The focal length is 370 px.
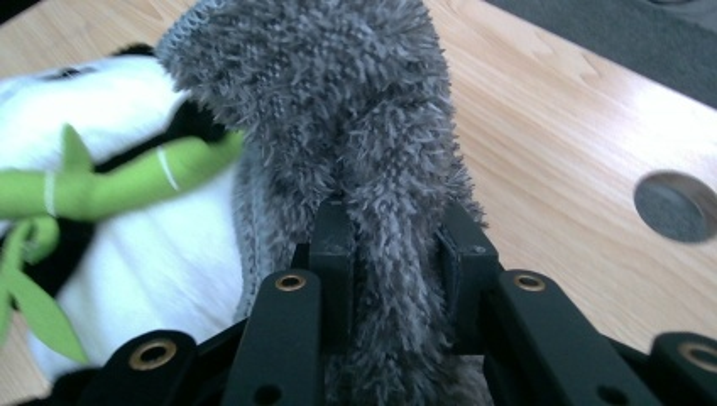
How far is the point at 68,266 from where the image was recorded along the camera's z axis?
0.129 metres

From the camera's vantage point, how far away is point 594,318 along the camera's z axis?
0.667 ft

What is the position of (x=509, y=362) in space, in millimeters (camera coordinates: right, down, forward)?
(27, 28, 64)

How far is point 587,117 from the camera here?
0.259 meters

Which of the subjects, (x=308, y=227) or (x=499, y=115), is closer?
(x=308, y=227)

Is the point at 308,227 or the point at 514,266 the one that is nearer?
the point at 308,227

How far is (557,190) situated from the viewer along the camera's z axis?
0.238 metres

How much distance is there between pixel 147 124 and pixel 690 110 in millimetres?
337

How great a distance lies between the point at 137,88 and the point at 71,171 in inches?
2.00

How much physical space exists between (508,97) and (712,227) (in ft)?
0.487

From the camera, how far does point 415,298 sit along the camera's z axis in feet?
0.252

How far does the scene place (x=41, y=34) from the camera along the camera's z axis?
35.1 cm

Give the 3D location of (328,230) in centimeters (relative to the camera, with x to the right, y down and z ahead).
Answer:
(-0.6, 0.6, 8.2)

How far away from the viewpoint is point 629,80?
269 mm

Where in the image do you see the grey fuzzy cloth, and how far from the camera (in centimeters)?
(364, 127), 8.9 centimeters

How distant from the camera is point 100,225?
13.3cm

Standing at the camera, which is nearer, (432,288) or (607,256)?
(432,288)

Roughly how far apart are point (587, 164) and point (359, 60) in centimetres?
22.0
